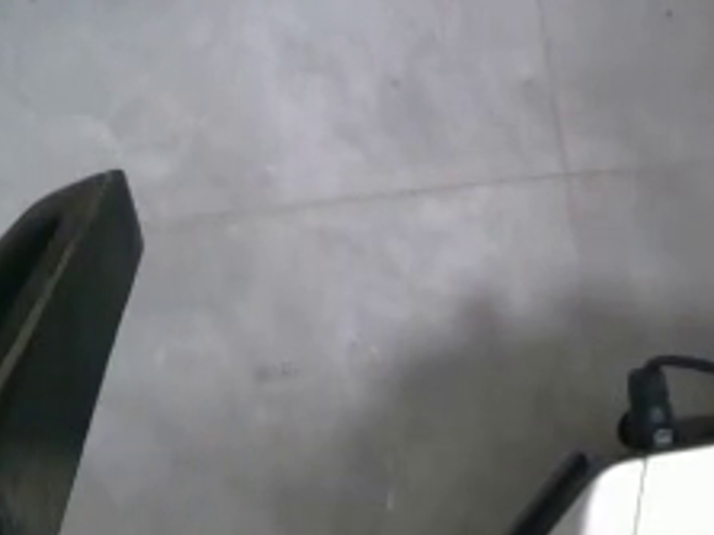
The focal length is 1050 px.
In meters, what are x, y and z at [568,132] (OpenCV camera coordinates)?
(0.178, -0.115, 0.875)

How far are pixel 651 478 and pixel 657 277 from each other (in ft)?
1.027

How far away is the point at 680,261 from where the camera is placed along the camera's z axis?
2.840 feet

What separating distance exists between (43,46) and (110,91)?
66mm

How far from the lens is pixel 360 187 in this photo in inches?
34.25

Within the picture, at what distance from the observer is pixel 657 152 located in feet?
2.868

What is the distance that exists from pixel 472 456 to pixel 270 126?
0.319 m

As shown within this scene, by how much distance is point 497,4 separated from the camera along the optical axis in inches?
34.81

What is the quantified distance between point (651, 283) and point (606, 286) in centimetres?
3.9

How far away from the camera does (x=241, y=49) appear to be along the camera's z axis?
0.881 metres

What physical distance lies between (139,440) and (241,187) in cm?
21.8

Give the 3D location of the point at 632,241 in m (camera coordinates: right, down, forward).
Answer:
(0.231, -0.022, 0.867)

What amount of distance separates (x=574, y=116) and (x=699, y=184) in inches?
4.79

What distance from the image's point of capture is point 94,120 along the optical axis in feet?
2.875

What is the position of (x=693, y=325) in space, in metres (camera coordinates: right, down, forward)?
(0.282, 0.048, 0.862)

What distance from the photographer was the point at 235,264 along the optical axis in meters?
0.863

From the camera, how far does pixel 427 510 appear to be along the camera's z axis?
849 millimetres

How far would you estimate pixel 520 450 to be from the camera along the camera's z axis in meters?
0.852
